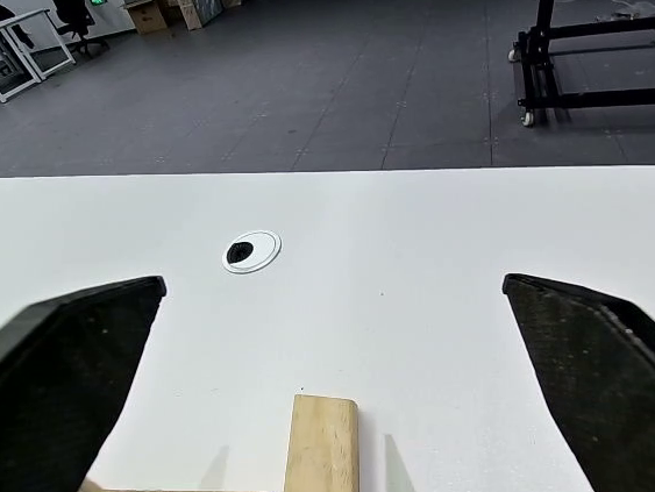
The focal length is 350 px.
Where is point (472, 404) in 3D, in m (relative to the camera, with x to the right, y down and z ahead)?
(0.084, 0.092, 0.202)

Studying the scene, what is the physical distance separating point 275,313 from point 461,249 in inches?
6.29

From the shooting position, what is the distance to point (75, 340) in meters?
0.063

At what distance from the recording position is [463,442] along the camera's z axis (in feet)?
0.620

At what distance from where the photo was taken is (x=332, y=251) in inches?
12.63

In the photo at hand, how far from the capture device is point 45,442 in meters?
0.057

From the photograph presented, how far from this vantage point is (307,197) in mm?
389

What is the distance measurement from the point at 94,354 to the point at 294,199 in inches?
13.09

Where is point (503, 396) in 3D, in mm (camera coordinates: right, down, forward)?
(102, 87, 202)

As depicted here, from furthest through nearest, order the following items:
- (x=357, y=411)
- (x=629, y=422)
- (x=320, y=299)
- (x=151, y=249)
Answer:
1. (x=151, y=249)
2. (x=320, y=299)
3. (x=357, y=411)
4. (x=629, y=422)

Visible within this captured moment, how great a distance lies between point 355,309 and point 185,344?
0.463ft

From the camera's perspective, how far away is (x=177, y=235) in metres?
0.395

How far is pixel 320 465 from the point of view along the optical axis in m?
0.179

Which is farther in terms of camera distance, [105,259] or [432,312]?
[105,259]

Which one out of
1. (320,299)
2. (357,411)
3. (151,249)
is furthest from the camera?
(151,249)

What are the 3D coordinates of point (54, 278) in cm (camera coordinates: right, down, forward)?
(-30.7, 3.7, 39.1)

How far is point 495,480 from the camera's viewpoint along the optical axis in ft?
0.569

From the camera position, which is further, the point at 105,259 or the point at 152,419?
the point at 105,259

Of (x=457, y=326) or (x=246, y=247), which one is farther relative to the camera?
(x=246, y=247)

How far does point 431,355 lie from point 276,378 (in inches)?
4.20

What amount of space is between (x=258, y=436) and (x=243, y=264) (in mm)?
162

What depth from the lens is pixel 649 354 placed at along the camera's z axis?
0.056 metres

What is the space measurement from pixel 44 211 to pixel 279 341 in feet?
1.530
